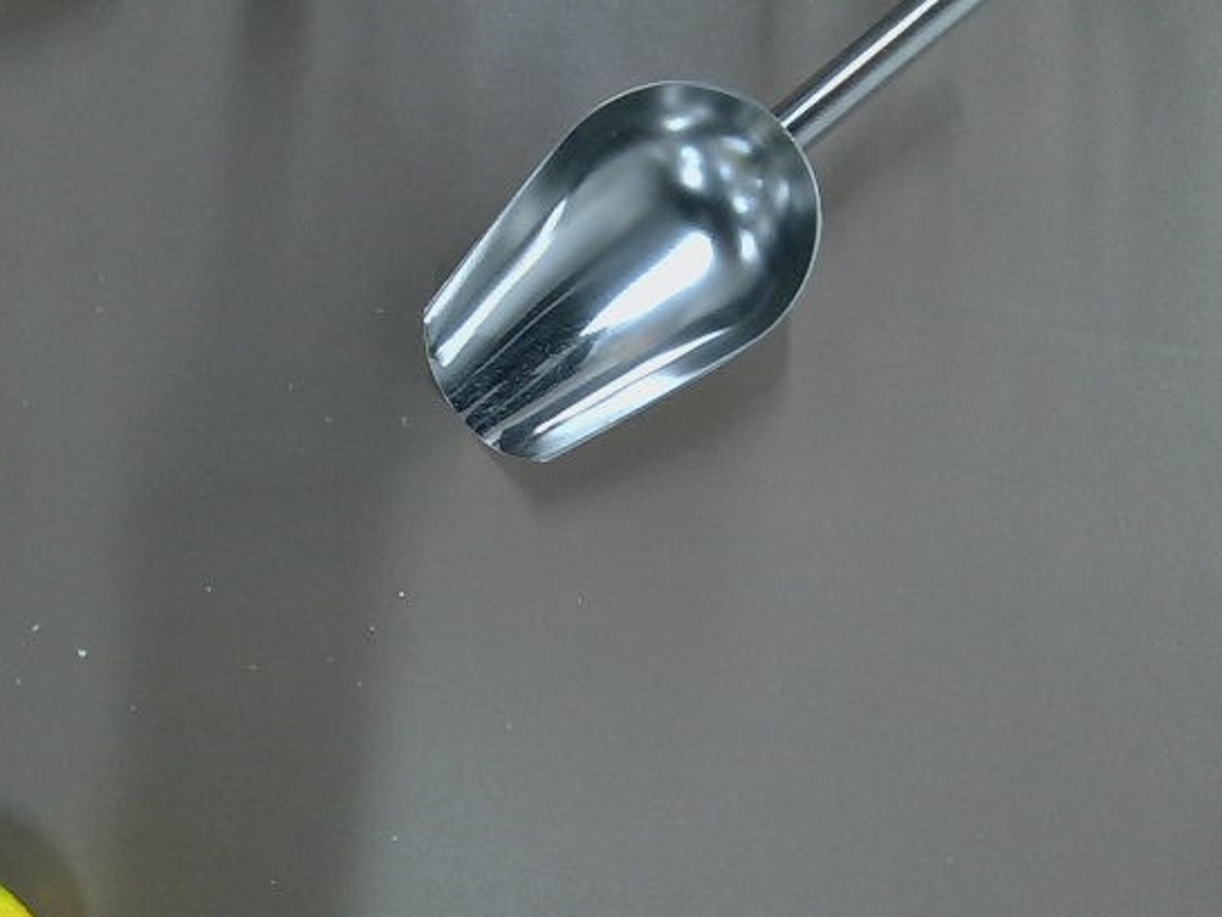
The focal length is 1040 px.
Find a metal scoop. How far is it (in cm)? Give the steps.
Pixel: (653, 245)
Edges: (641, 88), (812, 259)
Span in pixels = sqrt((812 - 641)^2 + (259 - 88)^2) = 242 px
Physical span: about 8.1 cm
Depth = focal length * physical span / span in pixels = 1040 * 8.1 / 242 = 34.8 cm
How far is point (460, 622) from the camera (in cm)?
37.5
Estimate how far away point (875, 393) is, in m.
0.381
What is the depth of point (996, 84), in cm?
39.1
